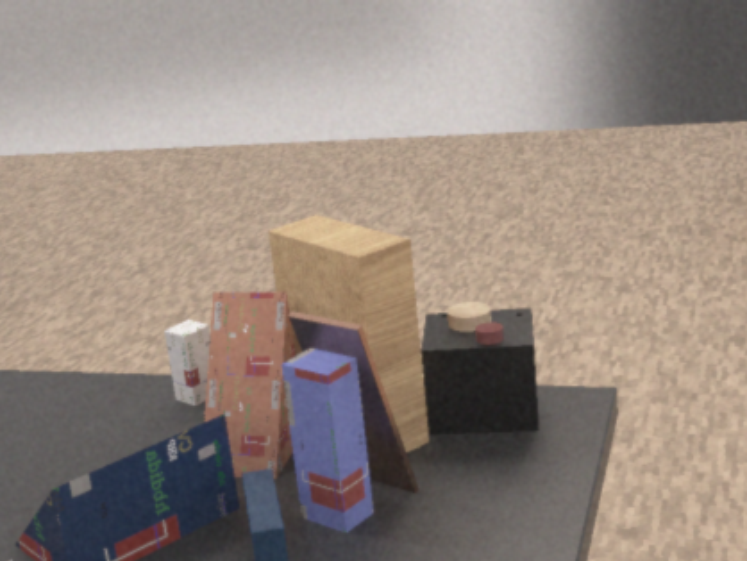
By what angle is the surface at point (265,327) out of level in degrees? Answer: Roughly 57°
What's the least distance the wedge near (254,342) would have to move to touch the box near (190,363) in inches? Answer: Roughly 3 inches
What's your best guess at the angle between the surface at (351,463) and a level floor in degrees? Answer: Roughly 90°
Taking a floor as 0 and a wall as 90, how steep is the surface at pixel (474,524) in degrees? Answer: Roughly 0°
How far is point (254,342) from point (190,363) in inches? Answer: Roughly 5 inches
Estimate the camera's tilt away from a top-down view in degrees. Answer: Roughly 70°
